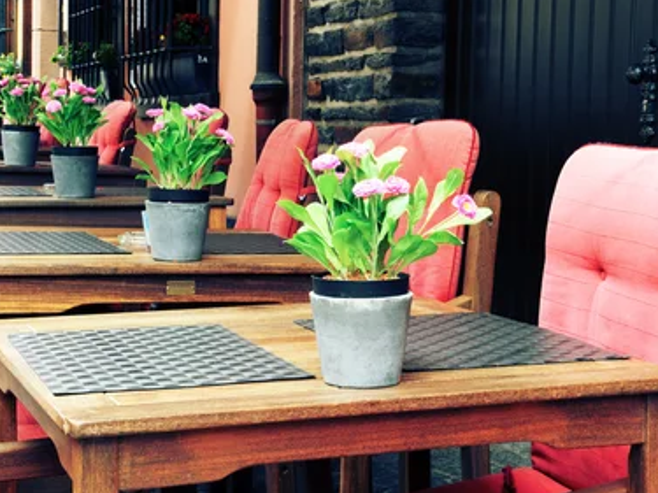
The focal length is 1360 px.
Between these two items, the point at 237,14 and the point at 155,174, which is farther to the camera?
the point at 237,14

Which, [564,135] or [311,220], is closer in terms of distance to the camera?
[311,220]

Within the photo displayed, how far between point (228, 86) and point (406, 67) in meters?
2.51

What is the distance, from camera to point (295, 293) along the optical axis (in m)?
2.92

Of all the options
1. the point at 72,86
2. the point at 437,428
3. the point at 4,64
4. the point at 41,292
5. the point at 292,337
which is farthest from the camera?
the point at 4,64

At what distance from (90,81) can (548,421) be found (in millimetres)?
9048

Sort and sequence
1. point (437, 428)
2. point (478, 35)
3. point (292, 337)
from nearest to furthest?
point (437, 428) → point (292, 337) → point (478, 35)

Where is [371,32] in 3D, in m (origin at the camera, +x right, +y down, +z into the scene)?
(0.17, -0.86, 5.46)

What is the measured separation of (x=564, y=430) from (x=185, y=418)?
0.52m

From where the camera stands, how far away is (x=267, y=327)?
6.99 ft

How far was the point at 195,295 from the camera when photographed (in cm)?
279

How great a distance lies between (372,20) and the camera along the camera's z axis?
5441 millimetres

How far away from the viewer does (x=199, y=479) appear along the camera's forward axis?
1566 mm

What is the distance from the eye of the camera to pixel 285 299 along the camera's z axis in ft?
9.56

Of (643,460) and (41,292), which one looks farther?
(41,292)

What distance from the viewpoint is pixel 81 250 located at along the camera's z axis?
2925mm

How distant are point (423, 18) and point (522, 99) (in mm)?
648

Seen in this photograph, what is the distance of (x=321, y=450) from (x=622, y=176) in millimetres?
921

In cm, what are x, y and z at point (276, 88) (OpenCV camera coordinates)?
(-25, -75, 643)

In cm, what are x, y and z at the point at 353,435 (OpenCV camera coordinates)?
(3, 23, 165)

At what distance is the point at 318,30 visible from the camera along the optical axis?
605 centimetres

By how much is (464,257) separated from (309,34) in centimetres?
300

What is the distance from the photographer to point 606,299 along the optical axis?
232cm
